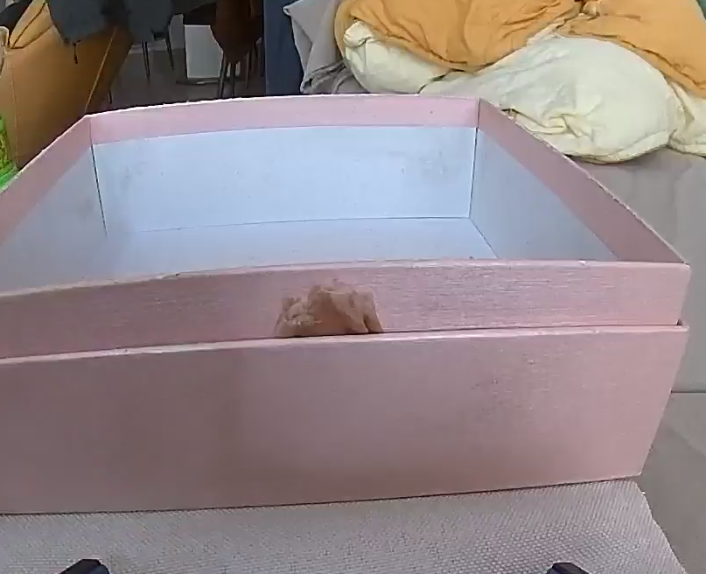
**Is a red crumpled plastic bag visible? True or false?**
false

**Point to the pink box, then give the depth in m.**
(290,420), 0.15 meters

